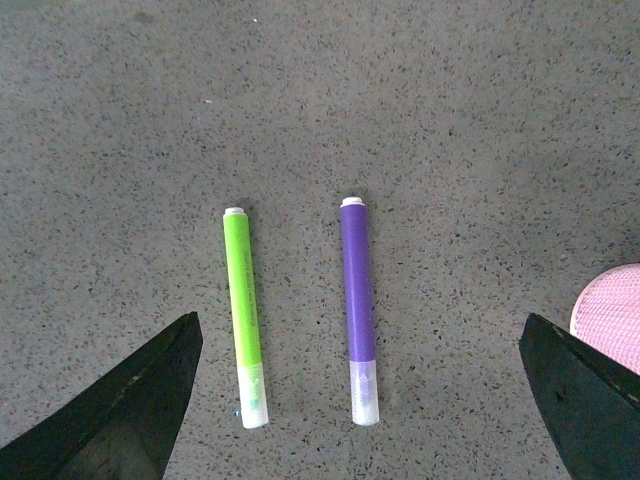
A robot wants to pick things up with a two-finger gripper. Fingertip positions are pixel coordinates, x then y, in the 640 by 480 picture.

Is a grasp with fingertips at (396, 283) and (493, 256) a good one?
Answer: No

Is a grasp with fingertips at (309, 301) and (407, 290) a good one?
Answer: Yes

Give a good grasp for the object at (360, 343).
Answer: [[328, 309], [390, 306]]

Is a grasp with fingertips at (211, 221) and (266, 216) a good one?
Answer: No

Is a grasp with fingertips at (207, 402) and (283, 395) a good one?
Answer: No

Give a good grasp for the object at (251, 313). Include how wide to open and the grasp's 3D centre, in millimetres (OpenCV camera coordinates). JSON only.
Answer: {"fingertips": [[218, 317], [275, 310]], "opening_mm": 37, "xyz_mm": [-45, 42, 247]}

